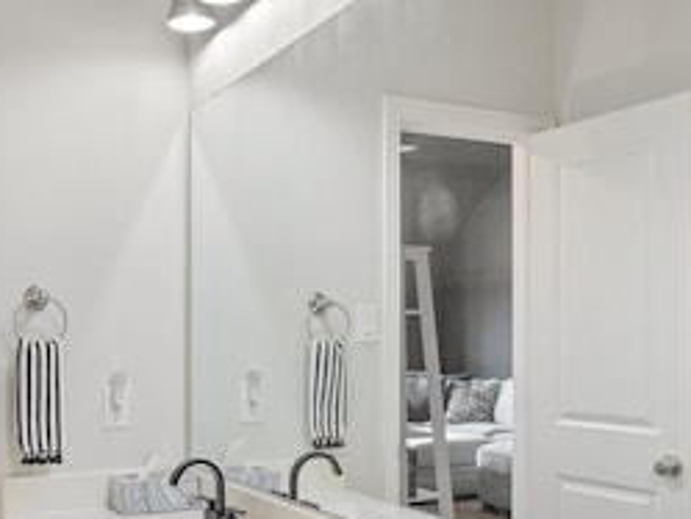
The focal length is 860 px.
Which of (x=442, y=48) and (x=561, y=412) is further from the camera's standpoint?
(x=442, y=48)

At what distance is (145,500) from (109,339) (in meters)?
0.48

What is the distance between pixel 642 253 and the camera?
4.23 feet

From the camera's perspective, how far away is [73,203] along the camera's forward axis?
238 centimetres

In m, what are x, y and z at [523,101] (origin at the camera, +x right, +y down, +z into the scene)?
(0.26, -0.24, 1.47)

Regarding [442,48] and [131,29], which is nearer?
[442,48]

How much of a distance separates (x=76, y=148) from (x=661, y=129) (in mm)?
1632

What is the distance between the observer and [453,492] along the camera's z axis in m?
1.59

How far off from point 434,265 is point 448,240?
60mm

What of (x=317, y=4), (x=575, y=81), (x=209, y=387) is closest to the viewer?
(x=575, y=81)

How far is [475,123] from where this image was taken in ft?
5.18

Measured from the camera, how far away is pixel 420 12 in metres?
1.72

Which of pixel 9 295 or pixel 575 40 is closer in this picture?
pixel 575 40

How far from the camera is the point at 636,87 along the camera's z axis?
131 cm

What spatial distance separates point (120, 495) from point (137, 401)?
300 millimetres

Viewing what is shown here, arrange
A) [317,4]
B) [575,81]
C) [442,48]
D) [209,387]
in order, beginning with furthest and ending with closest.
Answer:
[209,387]
[317,4]
[442,48]
[575,81]

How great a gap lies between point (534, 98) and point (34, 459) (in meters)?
1.56

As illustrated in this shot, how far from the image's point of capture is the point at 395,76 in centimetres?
180

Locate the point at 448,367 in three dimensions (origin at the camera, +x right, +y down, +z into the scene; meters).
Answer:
(0.18, 0.21, 1.64)

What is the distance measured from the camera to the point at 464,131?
1607 millimetres

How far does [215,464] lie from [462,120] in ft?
3.72

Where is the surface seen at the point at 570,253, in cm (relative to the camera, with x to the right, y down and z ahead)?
(33, 0, 140)

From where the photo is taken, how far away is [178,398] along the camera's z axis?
249cm
